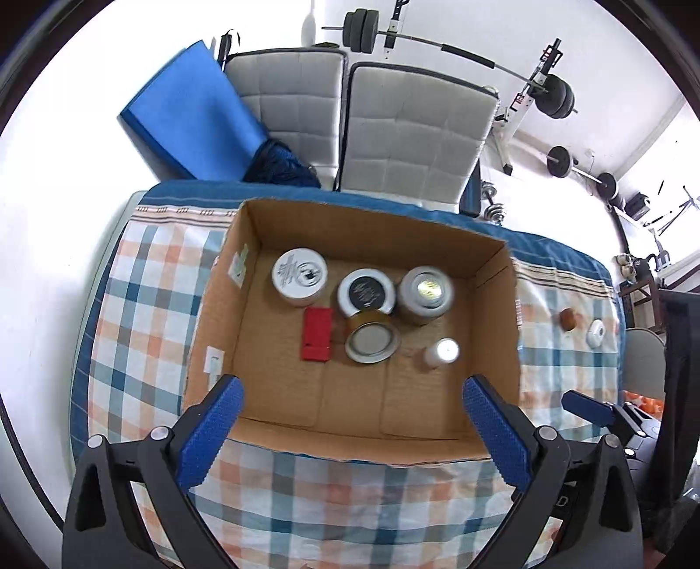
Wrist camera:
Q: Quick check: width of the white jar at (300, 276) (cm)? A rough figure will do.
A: 7 centimeters
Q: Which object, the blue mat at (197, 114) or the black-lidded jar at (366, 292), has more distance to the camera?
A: The blue mat
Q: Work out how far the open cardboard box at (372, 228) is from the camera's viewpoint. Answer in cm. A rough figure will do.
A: 32 centimeters
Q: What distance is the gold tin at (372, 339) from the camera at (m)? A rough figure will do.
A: 0.32 meters
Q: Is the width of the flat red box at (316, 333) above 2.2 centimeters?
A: Yes
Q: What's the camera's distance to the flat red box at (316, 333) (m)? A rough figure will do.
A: 0.34 meters
